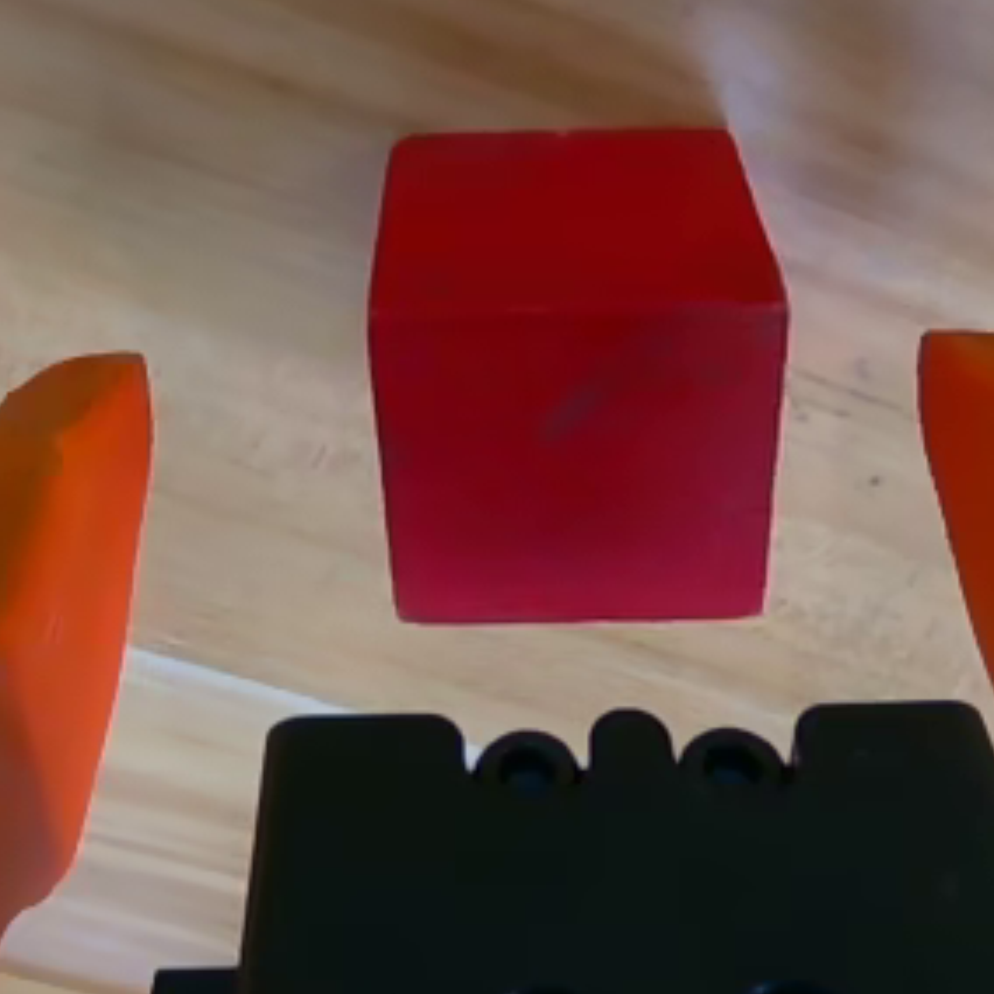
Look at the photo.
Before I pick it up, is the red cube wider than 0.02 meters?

yes

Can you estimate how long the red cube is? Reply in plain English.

That's around 0.055 meters.

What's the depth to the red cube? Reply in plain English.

Looks like 0.131 meters.

